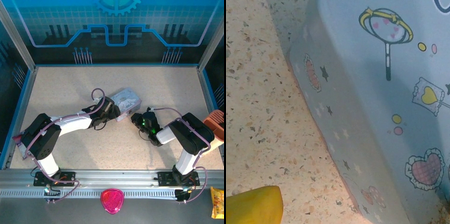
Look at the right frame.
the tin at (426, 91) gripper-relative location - Right by 24 millimetres, up by 40 millimetres, forward by 16 millimetres.
